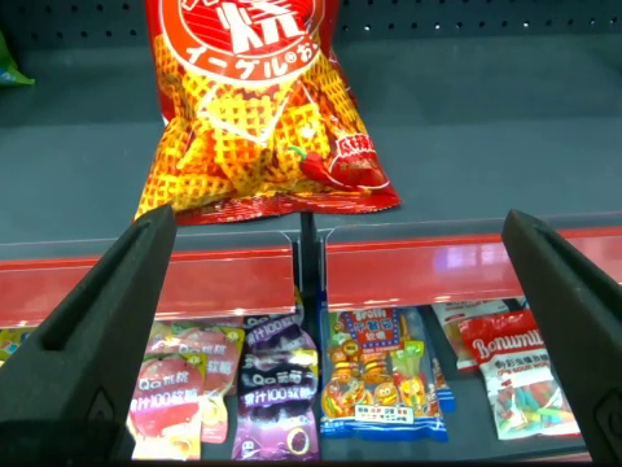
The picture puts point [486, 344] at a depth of 23.1 in.
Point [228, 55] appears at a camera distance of 8.3 in.
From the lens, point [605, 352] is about 3.1 in away.
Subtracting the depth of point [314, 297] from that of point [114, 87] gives 4.8 in.
